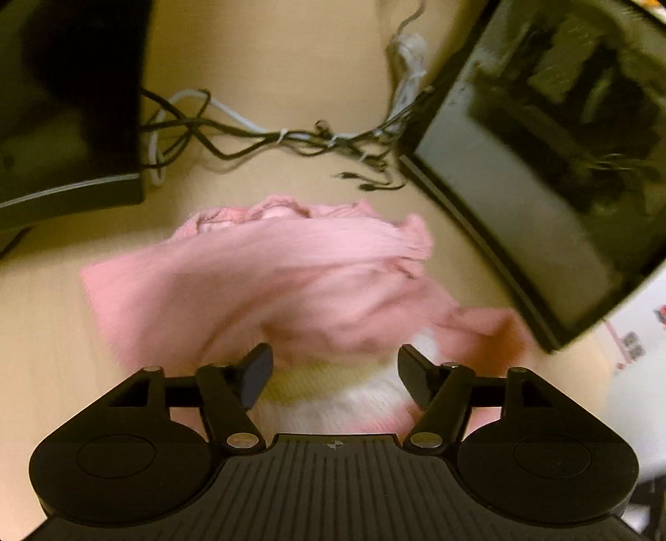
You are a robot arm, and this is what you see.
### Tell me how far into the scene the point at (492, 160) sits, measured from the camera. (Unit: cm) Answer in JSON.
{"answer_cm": 34.4}

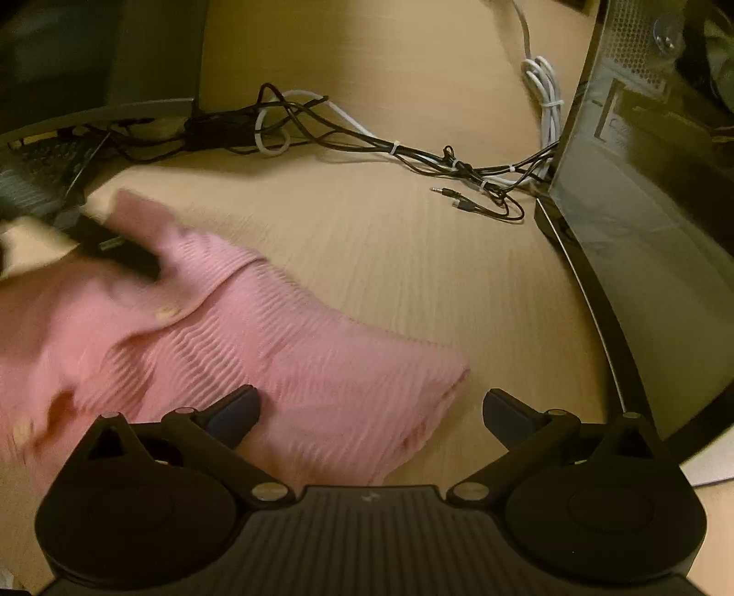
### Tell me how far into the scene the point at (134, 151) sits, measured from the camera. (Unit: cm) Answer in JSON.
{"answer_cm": 36.1}

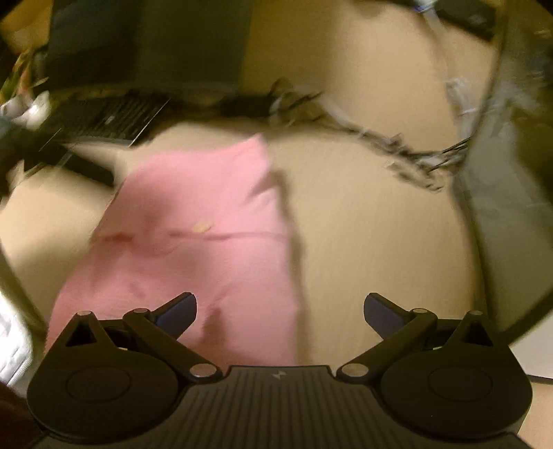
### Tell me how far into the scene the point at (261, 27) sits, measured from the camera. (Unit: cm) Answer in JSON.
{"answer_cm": 41.4}

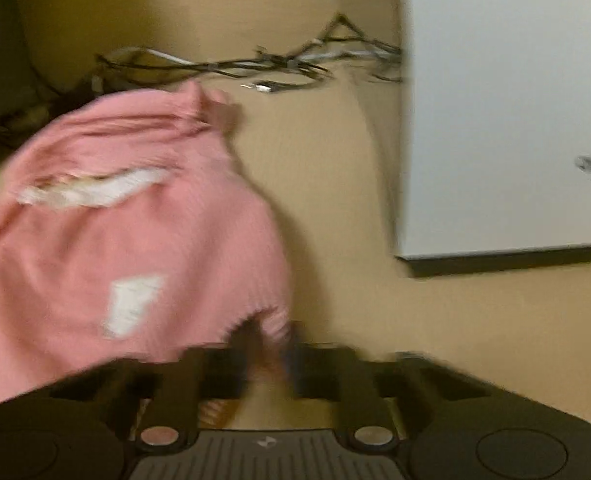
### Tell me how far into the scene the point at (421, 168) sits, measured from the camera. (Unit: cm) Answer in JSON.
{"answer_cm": 15.1}

